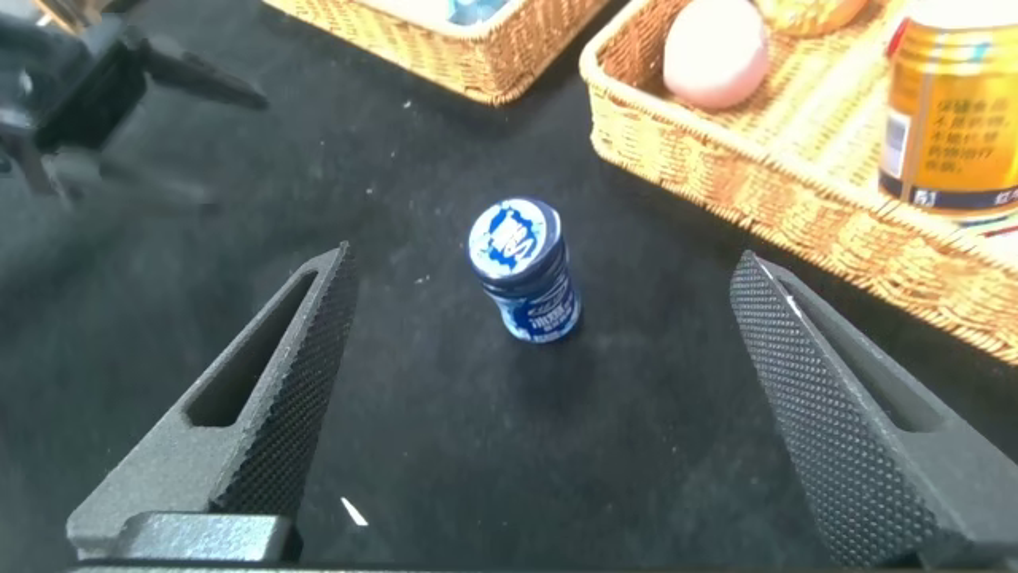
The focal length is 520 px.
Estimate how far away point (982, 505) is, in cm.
6.8
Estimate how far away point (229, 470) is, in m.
0.07
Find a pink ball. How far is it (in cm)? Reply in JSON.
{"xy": [716, 45], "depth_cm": 31.4}
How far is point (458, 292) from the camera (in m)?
0.34
